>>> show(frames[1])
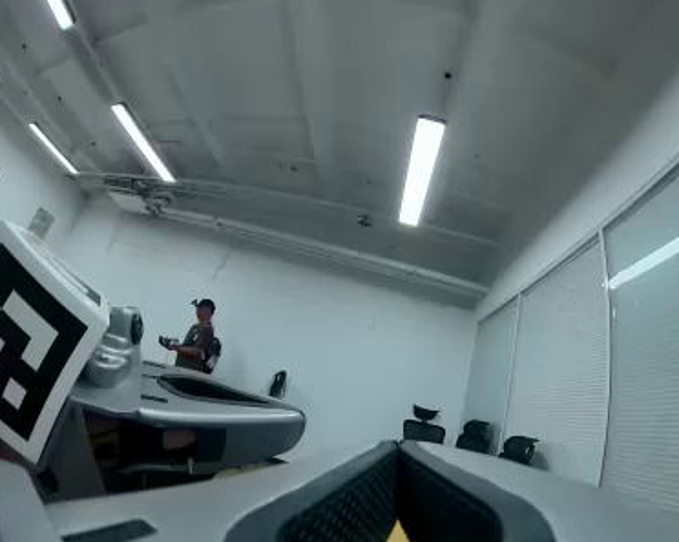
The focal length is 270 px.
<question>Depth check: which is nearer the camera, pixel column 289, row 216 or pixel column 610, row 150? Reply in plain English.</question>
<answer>Of the two, pixel column 289, row 216 and pixel column 610, row 150, the one nearest the camera is pixel column 610, row 150.</answer>
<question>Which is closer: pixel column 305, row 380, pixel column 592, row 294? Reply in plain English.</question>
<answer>Of the two, pixel column 305, row 380 and pixel column 592, row 294, the one nearest the camera is pixel column 592, row 294.</answer>
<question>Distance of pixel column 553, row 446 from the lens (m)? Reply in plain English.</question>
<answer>The range from the camera to pixel column 553, row 446 is 1.05 m.</answer>
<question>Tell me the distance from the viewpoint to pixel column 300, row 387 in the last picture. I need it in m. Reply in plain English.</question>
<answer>Along the camera's viewing axis, pixel column 300, row 387 in the last picture is 3.20 m out.</answer>
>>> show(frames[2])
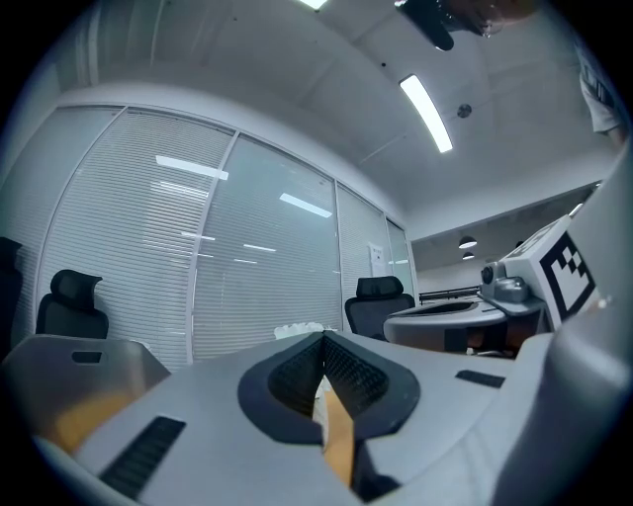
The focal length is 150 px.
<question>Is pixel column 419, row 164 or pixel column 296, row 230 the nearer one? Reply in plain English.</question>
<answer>Out of pixel column 419, row 164 and pixel column 296, row 230, closest to the camera is pixel column 296, row 230.</answer>
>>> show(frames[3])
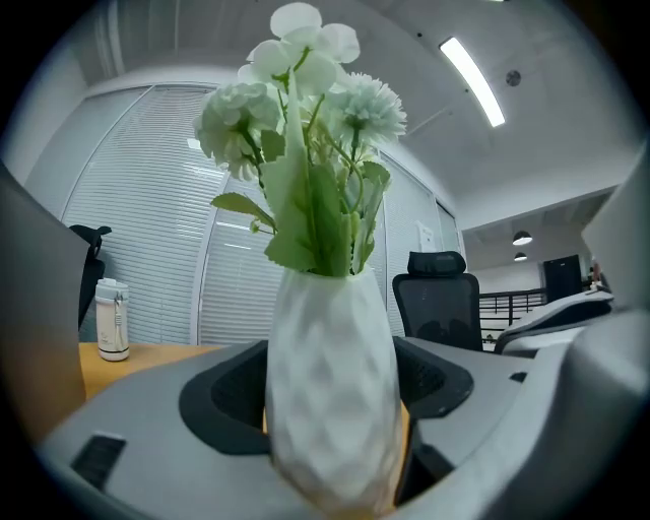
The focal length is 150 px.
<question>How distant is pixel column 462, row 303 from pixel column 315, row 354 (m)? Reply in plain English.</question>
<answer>The actual distance between pixel column 315, row 354 and pixel column 462, row 303 is close to 0.92 m.</answer>
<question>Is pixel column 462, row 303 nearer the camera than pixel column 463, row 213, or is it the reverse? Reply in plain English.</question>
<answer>Comparing pixel column 462, row 303 with pixel column 463, row 213, the nearer to the camera is pixel column 462, row 303.</answer>
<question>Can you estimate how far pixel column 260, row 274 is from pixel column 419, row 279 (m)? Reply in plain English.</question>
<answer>The real-world distance between pixel column 419, row 279 and pixel column 260, row 274 is approximately 0.81 m.</answer>
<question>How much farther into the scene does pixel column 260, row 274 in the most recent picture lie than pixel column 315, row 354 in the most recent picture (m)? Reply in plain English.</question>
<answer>Taking pixel column 315, row 354 in the most recent picture as the reference, pixel column 260, row 274 in the most recent picture is farther away by 0.60 m.</answer>
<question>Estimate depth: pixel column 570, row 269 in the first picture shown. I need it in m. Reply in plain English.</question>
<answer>Pixel column 570, row 269 in the first picture shown sits 1.44 m from the camera.</answer>
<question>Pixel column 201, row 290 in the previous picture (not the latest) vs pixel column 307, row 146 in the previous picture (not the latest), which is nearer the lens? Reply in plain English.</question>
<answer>Between pixel column 201, row 290 in the previous picture (not the latest) and pixel column 307, row 146 in the previous picture (not the latest), the one closer to the camera is pixel column 201, row 290 in the previous picture (not the latest).</answer>
